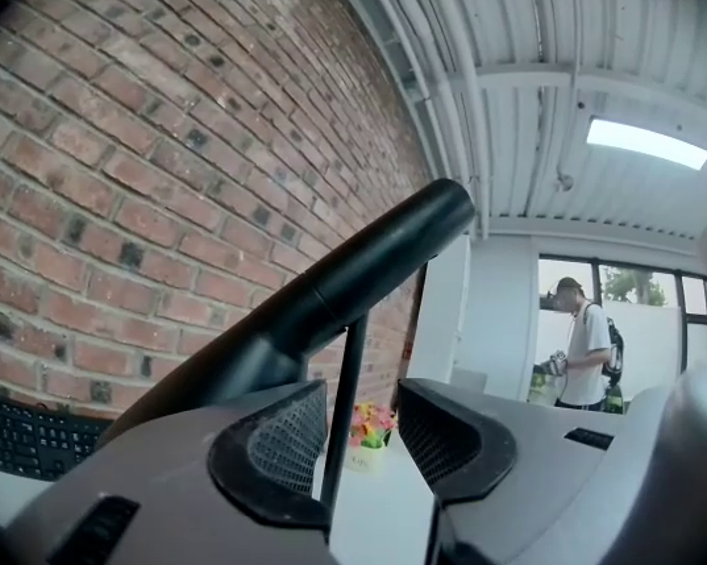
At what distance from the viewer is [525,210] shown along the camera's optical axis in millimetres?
1902

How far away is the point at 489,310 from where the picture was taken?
6.582ft

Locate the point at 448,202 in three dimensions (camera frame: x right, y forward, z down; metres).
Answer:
(0.064, 0.121, -0.055)

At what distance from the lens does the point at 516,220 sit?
202.5 cm

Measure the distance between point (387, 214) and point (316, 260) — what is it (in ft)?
1.489

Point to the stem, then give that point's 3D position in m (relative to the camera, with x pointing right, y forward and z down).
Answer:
[345,390], at (-0.005, 0.115, 0.068)

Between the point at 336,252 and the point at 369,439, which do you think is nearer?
the point at 336,252

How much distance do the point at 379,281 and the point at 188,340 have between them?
38.6 centimetres

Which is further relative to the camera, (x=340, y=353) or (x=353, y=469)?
(x=340, y=353)

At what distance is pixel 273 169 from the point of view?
1.351 feet

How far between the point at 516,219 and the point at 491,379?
1976 mm

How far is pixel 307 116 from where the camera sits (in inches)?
18.05

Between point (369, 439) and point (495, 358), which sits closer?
point (369, 439)

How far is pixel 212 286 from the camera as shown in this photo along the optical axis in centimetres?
33.9

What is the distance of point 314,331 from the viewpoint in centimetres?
11.6

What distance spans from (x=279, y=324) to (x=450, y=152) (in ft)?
5.713

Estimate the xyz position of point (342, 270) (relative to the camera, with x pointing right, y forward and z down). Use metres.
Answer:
(-0.006, 0.104, -0.006)

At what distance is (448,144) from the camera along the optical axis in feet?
3.988

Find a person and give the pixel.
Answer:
(586, 341)
